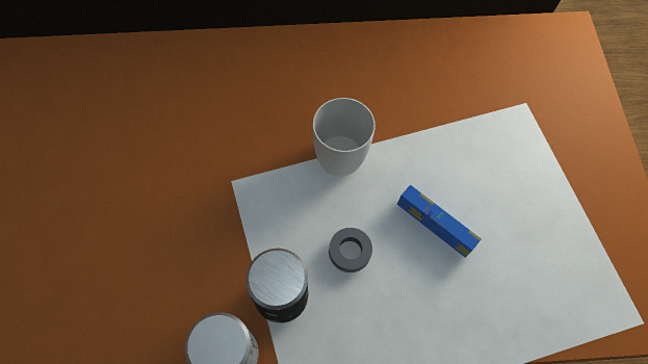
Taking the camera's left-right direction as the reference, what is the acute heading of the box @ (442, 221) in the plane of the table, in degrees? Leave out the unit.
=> 41
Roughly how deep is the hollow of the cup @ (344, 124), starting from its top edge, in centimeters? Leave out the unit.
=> 9
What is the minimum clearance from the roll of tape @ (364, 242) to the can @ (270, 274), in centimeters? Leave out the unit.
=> 5
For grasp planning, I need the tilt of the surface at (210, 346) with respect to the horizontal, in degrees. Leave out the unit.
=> 0
